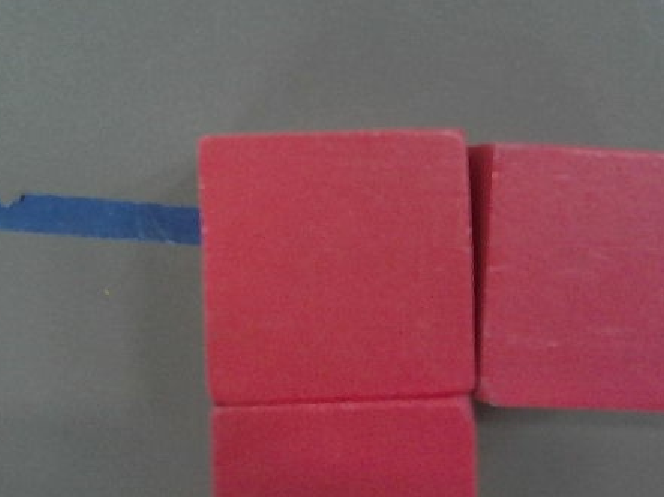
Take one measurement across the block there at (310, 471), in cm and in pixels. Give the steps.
True size ≈ 5.0 cm
Edges: (213, 471), (475, 471)
Size in the image = 475 - 213 = 262 px
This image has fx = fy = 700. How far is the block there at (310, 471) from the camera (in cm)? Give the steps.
Depth = focal length × true size / size in the image = 700 × 5.0 / 262 = 13.4 cm
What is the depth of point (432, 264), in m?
0.131
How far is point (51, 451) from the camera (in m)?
0.177
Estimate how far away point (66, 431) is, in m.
0.177
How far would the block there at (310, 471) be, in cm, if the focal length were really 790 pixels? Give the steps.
Depth = focal length × true size / size in the image = 790 × 5.0 / 262 = 15.1 cm
